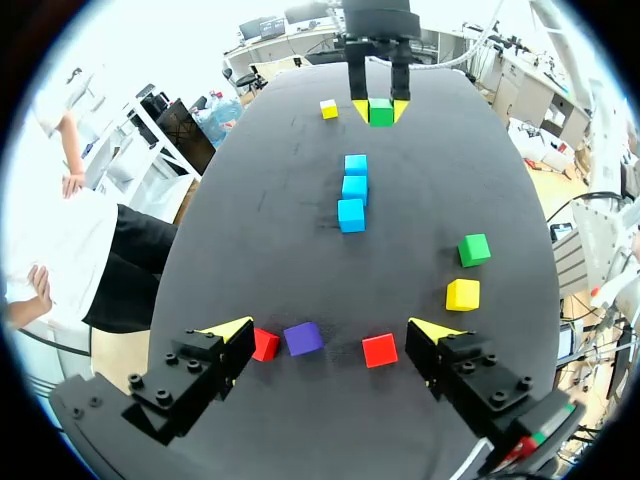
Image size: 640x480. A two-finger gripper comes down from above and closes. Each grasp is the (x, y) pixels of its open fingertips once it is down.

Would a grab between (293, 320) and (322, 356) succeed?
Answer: Yes

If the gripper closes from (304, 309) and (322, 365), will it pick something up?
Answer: Yes

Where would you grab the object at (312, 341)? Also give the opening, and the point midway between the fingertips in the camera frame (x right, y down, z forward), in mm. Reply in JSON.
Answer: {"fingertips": [[285, 345], [328, 331]], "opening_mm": 54, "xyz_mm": [-26, 105, 217]}

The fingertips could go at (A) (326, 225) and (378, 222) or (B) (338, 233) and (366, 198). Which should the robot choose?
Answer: A

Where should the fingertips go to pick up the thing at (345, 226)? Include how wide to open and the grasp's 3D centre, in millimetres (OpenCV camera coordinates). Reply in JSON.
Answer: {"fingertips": [[333, 220], [372, 217]], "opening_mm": 51, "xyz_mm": [30, -33, 268]}

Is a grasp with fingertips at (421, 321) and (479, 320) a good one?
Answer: No

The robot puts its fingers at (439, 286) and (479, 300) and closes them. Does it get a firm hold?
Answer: Yes

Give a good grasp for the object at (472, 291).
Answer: [[430, 298], [485, 300]]

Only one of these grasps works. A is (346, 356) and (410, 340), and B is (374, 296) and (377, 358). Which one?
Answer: A

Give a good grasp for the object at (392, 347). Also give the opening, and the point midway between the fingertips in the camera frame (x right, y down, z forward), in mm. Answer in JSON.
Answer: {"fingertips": [[354, 354], [402, 342]], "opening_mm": 53, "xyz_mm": [52, 111, 200]}

